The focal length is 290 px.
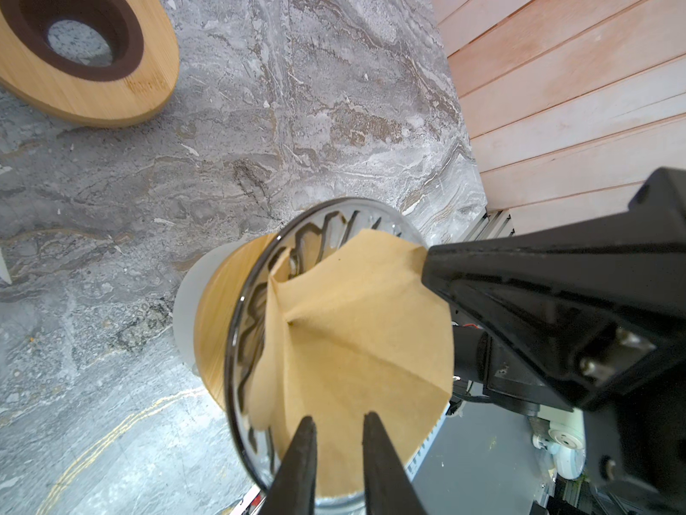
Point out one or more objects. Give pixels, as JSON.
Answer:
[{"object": "clear glass dripper", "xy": [248, 290]}]

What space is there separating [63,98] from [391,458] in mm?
222

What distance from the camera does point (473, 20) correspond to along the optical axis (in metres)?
0.468

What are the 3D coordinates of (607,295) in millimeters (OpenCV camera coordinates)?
(78, 10, 86)

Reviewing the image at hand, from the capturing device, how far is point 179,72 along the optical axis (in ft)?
0.707

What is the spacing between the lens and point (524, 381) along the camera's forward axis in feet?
0.967

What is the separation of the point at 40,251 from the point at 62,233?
14mm

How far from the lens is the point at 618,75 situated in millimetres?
400

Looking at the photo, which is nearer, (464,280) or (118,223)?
(464,280)

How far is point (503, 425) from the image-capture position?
1.687 ft

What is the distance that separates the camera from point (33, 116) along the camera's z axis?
0.165 meters

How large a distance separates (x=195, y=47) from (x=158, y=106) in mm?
73

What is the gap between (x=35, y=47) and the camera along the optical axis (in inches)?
5.85

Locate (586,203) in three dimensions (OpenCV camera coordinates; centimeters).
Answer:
(40.7, -8.4, 49.0)

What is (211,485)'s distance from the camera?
21.4cm

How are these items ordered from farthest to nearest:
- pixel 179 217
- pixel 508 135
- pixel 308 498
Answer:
pixel 508 135 → pixel 179 217 → pixel 308 498

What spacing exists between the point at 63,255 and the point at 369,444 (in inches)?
8.01

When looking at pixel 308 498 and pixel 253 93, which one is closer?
pixel 308 498
